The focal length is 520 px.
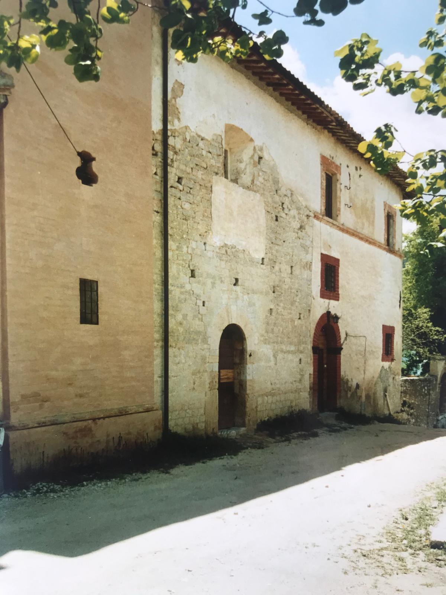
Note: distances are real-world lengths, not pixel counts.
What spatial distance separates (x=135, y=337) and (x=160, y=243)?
1.76 m

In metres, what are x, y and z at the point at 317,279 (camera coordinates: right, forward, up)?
(2.53, 14.05, 0.49)

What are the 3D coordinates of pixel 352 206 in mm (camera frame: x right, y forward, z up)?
(4002, 16219, 2827)

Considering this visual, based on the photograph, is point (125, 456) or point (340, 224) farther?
point (340, 224)

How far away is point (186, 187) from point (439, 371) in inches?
703

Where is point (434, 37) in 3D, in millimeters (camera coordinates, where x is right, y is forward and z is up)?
(1851, 4586, 2281)

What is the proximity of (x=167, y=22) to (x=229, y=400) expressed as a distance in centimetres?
874

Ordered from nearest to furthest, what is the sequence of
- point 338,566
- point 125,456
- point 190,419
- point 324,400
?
point 338,566 → point 125,456 → point 190,419 → point 324,400

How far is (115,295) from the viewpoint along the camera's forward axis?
26.3 ft

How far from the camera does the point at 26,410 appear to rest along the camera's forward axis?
6660 millimetres

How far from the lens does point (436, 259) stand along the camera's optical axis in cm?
2859

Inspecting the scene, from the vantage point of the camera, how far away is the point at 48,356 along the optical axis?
7.00 m

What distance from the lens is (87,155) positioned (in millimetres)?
7809

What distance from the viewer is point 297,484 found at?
281 inches

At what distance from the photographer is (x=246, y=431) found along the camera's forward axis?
36.2ft

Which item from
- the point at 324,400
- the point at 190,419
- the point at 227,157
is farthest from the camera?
the point at 324,400

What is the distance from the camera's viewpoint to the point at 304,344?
43.8ft

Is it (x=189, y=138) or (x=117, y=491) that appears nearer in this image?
(x=117, y=491)

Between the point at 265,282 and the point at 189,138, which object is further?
the point at 265,282

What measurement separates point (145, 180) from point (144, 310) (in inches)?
85.3

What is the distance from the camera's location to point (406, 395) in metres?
20.1

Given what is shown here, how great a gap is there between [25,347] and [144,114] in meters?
4.42

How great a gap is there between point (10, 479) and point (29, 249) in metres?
2.87
